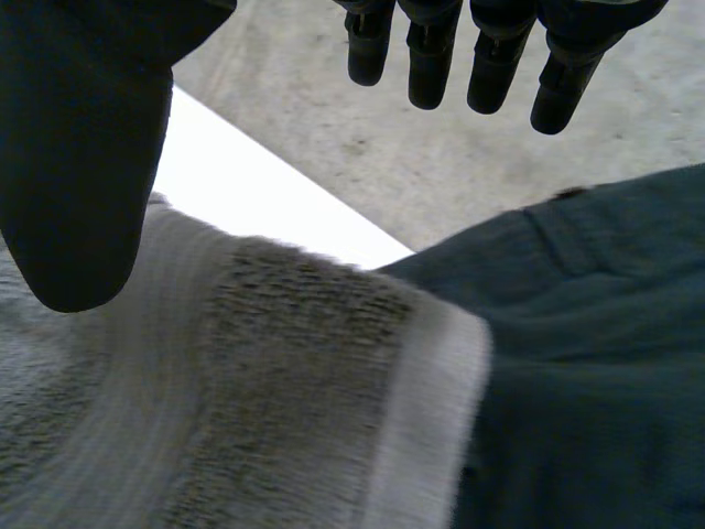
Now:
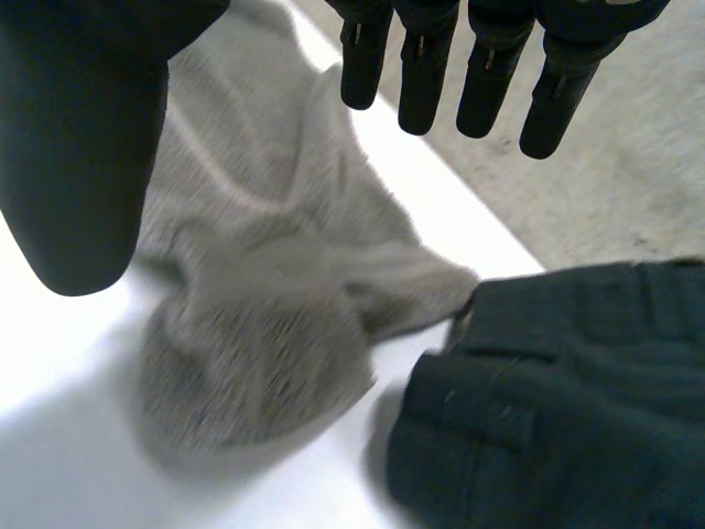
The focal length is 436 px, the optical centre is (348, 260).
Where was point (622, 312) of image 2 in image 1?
[525, 260]
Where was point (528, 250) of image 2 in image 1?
[407, 246]
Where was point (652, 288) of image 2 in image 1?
[545, 227]
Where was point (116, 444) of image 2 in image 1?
out of view
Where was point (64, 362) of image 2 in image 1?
out of view
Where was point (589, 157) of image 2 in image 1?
[441, 142]
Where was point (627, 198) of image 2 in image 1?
[484, 175]
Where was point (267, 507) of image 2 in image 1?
out of view
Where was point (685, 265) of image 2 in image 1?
[567, 195]
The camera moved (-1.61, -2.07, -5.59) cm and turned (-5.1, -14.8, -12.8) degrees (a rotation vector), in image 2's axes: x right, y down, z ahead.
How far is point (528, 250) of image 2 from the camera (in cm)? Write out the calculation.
Same point in image 1: (407, 246)
Lens distortion: small
Corrected for the turn = (407, 246) rotated by (5.1, 14.8, 12.8) degrees = (535, 232)
Parallax in y = 232 − 250 = -18 px
Pixels from centre = 232 − 260 = -28 px
Depth = (focal length × move down − pixels from centre × move ahead) ÷ parallax = (436 × (-2.07) − (-28) × (-5.59)) ÷ (-18) = (-902.52 − 156.52) ÷ (-18) = -1059.04 ÷ (-18) = 58.8 cm
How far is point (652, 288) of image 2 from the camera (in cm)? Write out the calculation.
Same point in image 1: (545, 227)
Lens distortion: small
Corrected for the turn = (545, 227) rotated by (5.1, 14.8, 12.8) degrees = (712, 245)
Parallax in x = 712 − 652 = 60 px
Pixels from centre = 712 − 348 = 364 px
Depth = (focal length × move right − pixels from centre × move ahead) ÷ parallax = (436 × (-1.61) − 364 × (-5.59)) ÷ 60 = (-701.96 − (-2034.76)) ÷ 60 = 1332.8 ÷ 60 = 22.2 cm
